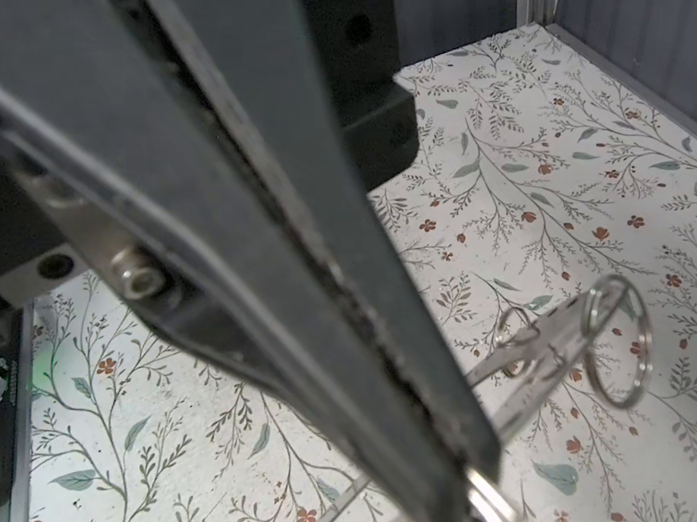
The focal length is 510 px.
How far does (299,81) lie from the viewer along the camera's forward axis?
6.3 cm

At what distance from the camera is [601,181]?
510 millimetres

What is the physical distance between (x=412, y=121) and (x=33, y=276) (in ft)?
0.271

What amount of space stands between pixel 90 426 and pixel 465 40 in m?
0.676

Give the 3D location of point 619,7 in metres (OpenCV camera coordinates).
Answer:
(0.365, -0.324, 0.626)

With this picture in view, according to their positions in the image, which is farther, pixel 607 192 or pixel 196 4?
pixel 607 192

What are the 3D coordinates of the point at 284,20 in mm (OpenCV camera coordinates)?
(-7, -28, 66)

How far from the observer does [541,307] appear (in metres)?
0.433

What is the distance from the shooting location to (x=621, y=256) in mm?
445

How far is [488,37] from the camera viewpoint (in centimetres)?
79.7

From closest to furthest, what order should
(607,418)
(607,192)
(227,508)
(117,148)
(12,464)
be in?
1. (117,148)
2. (607,418)
3. (227,508)
4. (12,464)
5. (607,192)

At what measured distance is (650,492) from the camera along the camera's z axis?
320mm

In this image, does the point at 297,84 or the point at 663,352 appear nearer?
the point at 297,84

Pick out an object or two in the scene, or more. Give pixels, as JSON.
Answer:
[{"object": "larger keyring", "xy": [619, 403]}]

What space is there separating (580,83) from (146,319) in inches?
26.41

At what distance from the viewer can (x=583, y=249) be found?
461 mm

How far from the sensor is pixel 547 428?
1.206 ft
